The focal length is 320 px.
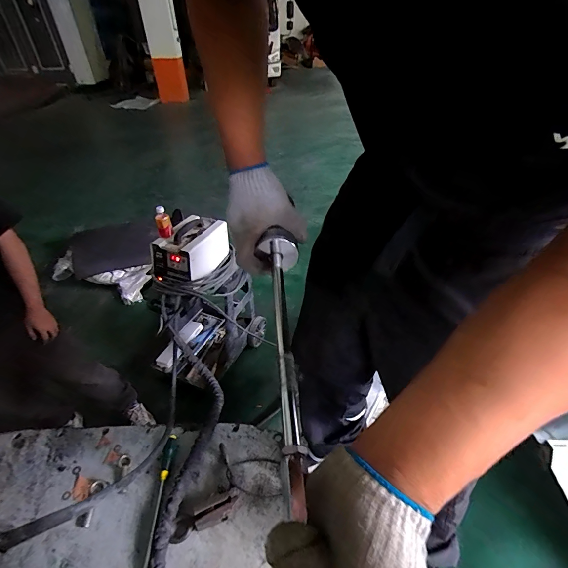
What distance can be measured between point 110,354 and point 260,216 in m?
1.614

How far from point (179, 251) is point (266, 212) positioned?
3.292 ft

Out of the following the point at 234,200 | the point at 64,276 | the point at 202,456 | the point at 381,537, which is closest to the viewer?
the point at 381,537

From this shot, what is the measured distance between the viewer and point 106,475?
963mm

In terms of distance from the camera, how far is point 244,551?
0.815 m

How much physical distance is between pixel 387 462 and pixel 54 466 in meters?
1.174

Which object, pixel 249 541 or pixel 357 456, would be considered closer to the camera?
pixel 357 456

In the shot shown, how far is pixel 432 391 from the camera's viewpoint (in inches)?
9.40

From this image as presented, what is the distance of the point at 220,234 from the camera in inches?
59.21

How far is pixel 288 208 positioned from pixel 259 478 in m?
0.846

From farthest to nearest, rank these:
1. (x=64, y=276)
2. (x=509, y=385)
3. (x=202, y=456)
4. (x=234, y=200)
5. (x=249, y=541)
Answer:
(x=64, y=276) → (x=202, y=456) → (x=249, y=541) → (x=234, y=200) → (x=509, y=385)

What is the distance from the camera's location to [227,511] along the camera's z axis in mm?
851

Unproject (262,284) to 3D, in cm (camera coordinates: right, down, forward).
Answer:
(-15.9, 0.2, 234.1)

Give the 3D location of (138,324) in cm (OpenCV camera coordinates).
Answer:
(-86.4, 23.9, 187.7)

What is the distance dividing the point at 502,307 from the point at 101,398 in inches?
66.98

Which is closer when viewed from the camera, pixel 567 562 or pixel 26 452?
pixel 26 452

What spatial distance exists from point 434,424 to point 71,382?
1789mm

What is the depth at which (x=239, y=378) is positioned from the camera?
1746 mm

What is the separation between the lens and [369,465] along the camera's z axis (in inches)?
8.75

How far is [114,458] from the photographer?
0.995 meters

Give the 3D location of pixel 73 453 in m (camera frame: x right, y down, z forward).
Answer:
(-0.672, 0.540, 1.009)

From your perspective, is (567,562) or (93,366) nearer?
(567,562)

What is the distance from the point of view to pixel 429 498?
0.677 ft
